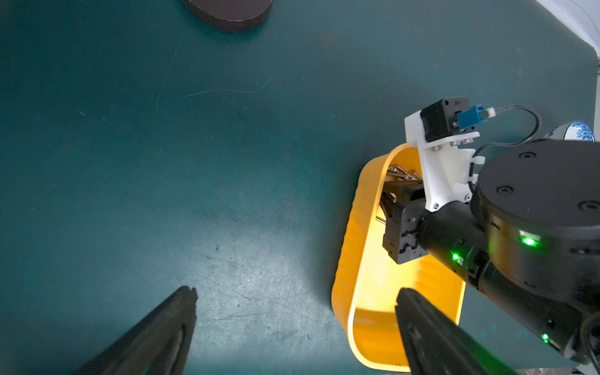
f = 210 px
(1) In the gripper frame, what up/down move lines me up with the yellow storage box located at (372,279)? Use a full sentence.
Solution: The up/down offset of the yellow storage box located at (372,279) from the tool axis, in the end effector's frame, is 6.3 inches down.
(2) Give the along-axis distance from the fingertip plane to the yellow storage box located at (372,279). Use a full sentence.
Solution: The along-axis distance from the fingertips to the yellow storage box works out to 5.7 inches.
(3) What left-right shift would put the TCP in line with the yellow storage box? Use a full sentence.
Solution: The side offset from the fingertips to the yellow storage box works out to 4.2 inches right.
